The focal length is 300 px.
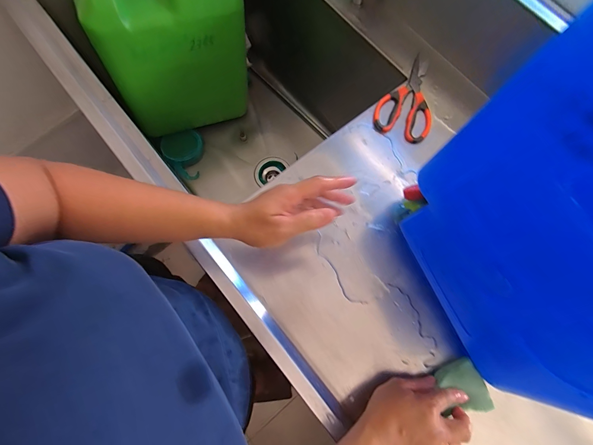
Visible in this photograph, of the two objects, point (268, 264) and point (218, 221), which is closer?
point (218, 221)

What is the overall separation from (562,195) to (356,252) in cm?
29.8

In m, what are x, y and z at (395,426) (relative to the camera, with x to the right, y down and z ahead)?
(0.120, 0.245, 0.363)

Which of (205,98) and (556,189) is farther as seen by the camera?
(205,98)

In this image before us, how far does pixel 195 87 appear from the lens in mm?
755

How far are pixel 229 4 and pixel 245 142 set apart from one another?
15.36 inches

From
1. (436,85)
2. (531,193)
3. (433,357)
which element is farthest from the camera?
(436,85)

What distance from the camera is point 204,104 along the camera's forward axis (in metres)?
0.813

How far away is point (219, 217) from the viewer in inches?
13.22

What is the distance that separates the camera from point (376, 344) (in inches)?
17.78

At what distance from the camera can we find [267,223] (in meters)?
0.327

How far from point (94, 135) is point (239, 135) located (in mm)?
448

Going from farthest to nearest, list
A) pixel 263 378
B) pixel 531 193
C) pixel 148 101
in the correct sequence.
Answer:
pixel 263 378, pixel 148 101, pixel 531 193

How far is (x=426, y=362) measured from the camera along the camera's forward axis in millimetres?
442

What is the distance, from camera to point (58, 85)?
0.783 m

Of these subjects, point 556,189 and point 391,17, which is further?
point 391,17

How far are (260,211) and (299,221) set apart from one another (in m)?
0.045

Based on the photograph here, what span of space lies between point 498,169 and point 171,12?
0.654m

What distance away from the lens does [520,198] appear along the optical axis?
0.798 feet

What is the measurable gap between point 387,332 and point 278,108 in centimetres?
86.3

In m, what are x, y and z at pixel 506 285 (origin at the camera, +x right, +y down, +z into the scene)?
(0.202, 0.061, 0.290)

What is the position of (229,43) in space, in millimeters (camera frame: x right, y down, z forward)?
(-154, -411, 693)

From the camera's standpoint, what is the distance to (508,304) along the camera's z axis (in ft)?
0.976
